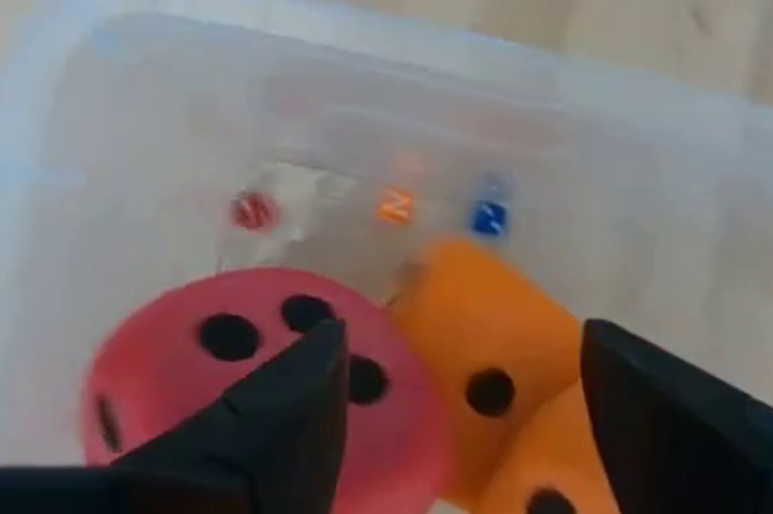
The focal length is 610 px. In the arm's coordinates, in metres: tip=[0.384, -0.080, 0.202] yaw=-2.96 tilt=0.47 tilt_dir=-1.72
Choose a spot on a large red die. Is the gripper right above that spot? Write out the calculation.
Large red die: pixel (218, 325)
Where the gripper would land: (402, 328)
Gap right in the picture ≈ -0.049 m
Gap up in the picture ≈ 0.002 m
Picture right, in the arm's axes = (cos(yaw), sin(yaw)) = (cos(-2.96), sin(-2.96)) = (-0.984, -0.181)
Picture up, in the arm's axes = (-sin(yaw), cos(yaw)) = (0.181, -0.984)
Move = gap right × picture right + gap up × picture up = -0.049 × (-0.984, -0.181) + 0.002 × (0.181, -0.984) = (0.049, 0.007) m
Target = tip + move = (0.384, -0.080) + (0.049, 0.007) = (0.433, -0.073) m
Distance to move = √(0.049² + 0.007²) = 0.049 m
Lined up (within 0.02 m)? 0.049 ≥ 0.02, so no
